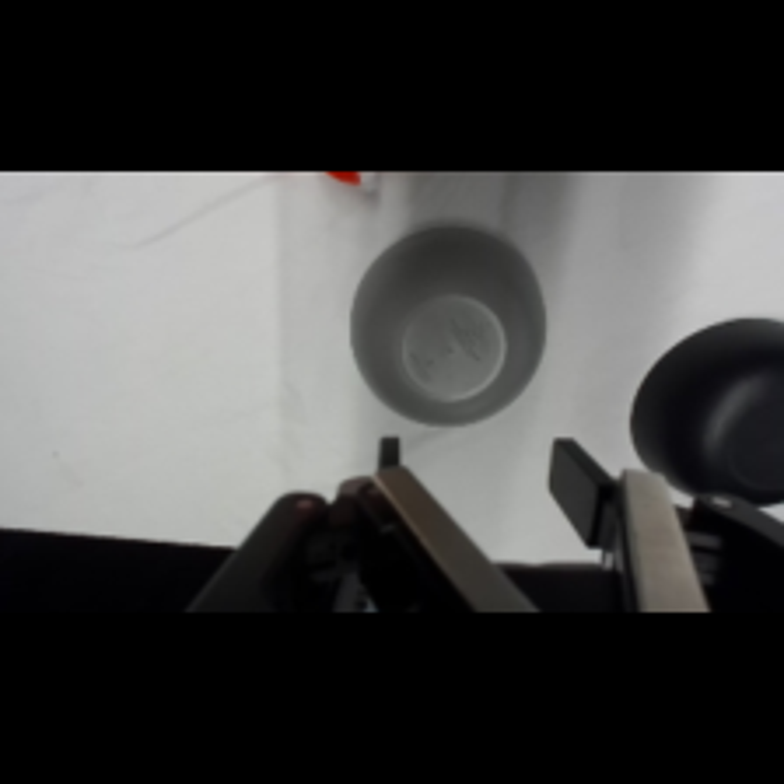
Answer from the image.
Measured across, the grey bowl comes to 6.3 in.
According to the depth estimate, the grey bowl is 13.3 in from the camera.
